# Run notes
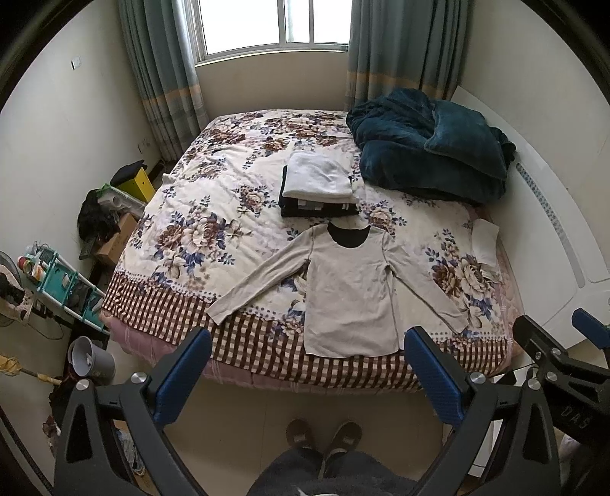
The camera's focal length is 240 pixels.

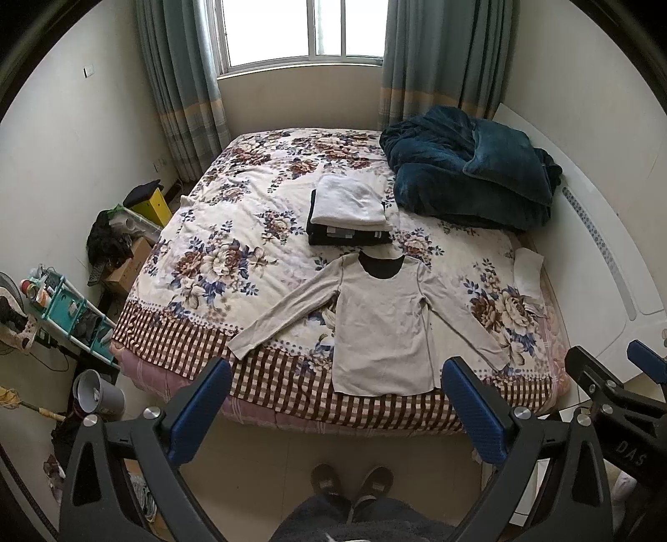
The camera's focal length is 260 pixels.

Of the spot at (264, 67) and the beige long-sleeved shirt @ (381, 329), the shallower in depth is the beige long-sleeved shirt @ (381, 329).
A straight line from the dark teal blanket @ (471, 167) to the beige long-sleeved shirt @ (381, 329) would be 746 mm long.
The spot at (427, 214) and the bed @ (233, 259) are 801 mm apart.
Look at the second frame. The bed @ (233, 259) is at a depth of 879 mm.
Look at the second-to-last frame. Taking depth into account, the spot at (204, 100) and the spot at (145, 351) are 2174 mm apart.
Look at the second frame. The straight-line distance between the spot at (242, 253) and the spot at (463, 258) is 842 mm.
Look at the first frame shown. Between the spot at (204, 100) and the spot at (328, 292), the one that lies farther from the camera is the spot at (204, 100).
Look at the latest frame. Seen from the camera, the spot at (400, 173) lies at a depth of 1020 mm.
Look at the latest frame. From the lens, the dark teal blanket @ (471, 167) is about 856 mm away.
